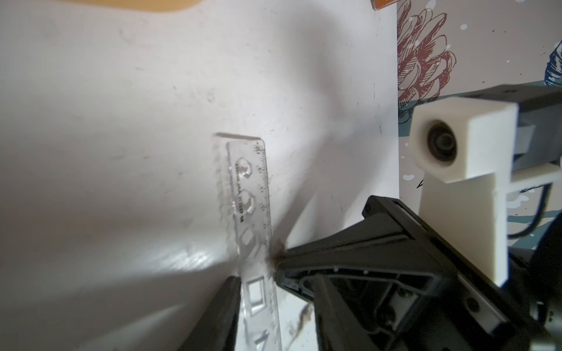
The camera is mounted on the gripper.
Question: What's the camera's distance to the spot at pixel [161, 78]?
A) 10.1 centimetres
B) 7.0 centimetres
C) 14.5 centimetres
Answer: B

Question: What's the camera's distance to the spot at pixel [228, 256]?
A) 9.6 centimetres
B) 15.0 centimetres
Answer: A

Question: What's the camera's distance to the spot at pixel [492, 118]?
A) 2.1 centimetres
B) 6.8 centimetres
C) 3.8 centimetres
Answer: B

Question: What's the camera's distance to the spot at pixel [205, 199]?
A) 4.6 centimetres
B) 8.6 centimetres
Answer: B

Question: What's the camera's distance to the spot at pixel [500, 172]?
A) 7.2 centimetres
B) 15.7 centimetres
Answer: A

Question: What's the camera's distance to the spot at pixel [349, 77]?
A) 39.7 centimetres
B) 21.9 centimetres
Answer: B

